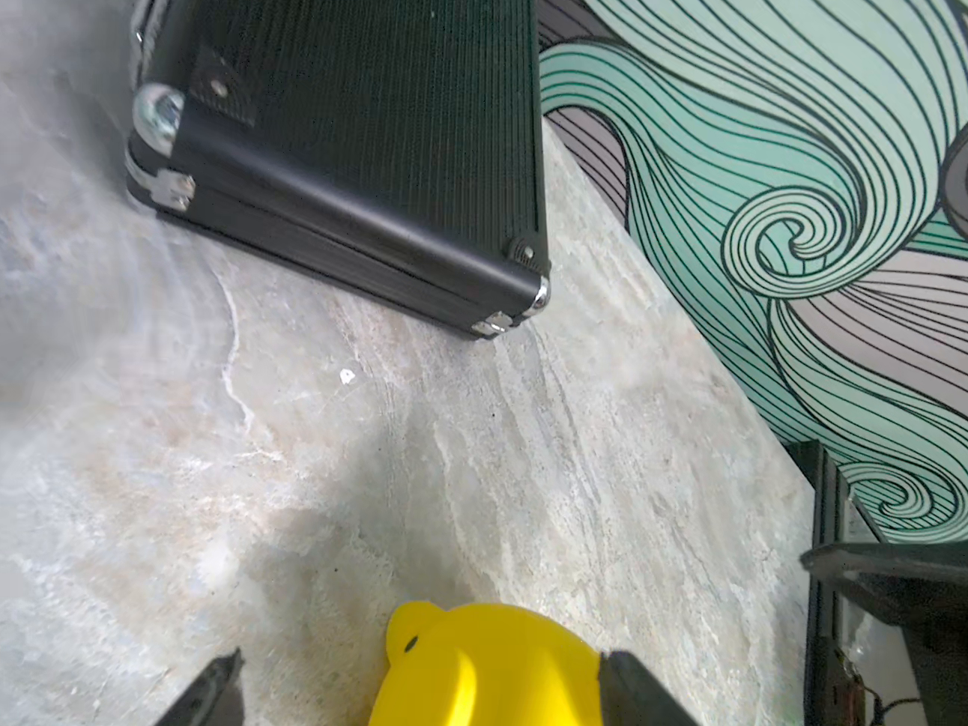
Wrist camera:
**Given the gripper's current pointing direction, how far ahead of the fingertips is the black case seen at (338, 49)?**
Something like 21.9 cm.

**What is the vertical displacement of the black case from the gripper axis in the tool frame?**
Moving 11.3 cm up aligns it.

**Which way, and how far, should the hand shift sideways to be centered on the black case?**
Close to 3.9 cm to the left.

